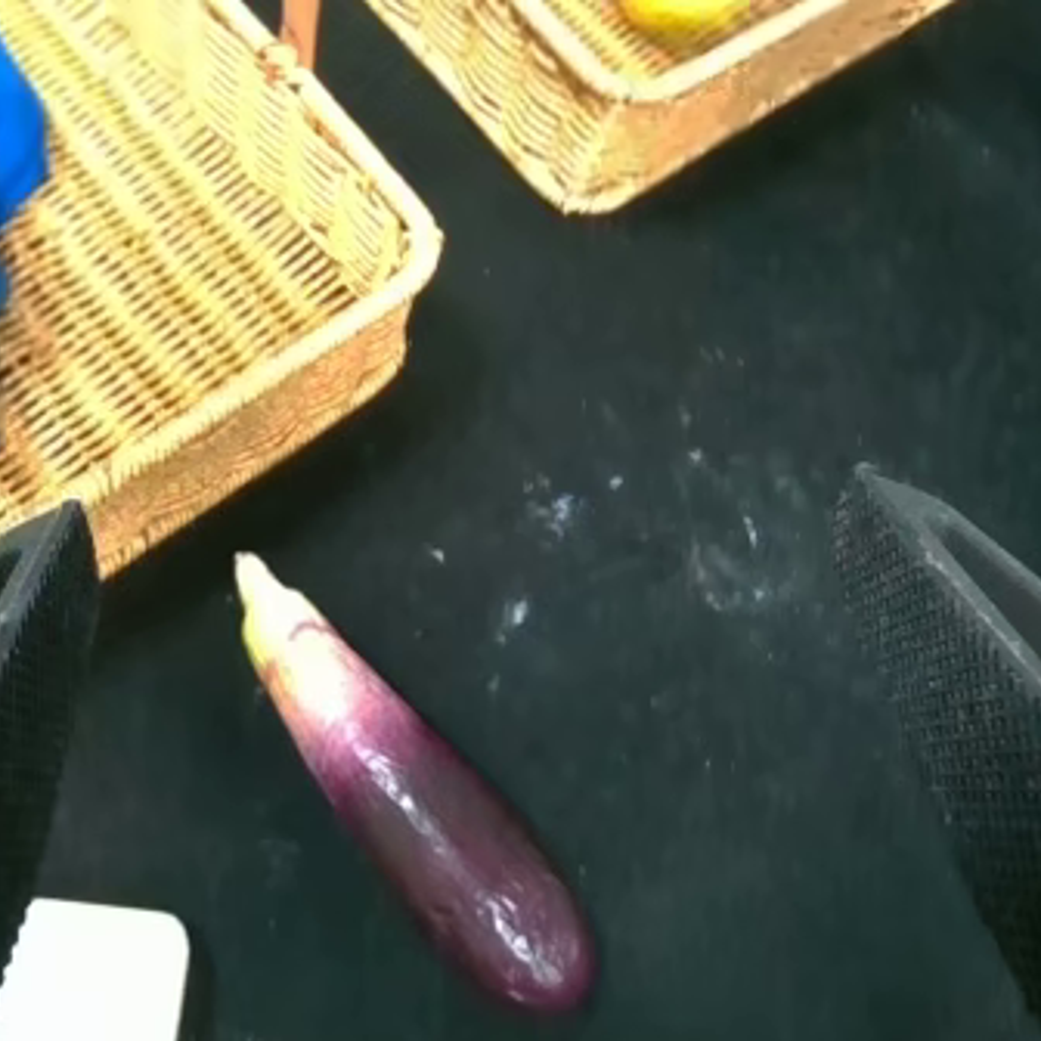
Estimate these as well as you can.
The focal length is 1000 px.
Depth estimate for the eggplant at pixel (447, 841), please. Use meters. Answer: approx. 0.294 m
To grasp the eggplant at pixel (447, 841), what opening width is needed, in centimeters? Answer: approx. 3.8 cm
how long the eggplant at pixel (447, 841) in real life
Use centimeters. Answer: approx. 17.2 cm
